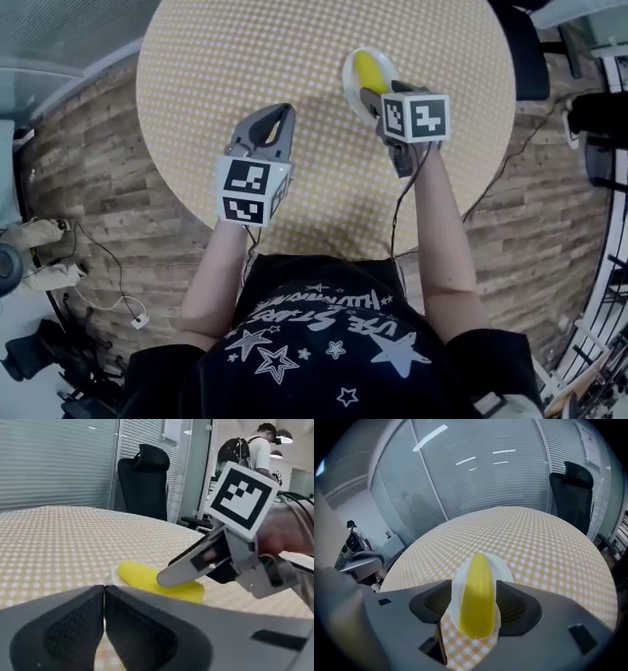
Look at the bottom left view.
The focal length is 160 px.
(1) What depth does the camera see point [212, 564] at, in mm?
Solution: ~223 mm.
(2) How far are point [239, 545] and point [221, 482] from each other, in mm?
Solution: ~72 mm.
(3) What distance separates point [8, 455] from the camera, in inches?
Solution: ~16.4 in.
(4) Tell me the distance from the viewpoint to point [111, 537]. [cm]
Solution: ~48.8 cm.
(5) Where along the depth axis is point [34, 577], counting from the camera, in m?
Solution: ~0.254 m.
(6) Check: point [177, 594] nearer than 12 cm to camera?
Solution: No.
